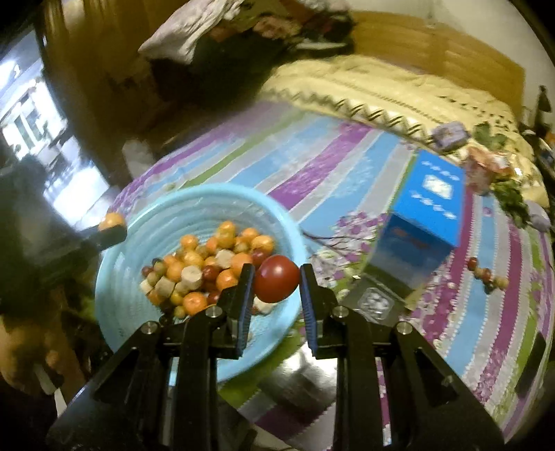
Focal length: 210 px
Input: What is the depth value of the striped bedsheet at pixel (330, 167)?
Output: 54.4 centimeters
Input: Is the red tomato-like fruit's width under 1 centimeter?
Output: no
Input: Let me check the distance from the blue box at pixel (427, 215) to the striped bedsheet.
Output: 39.0 centimeters
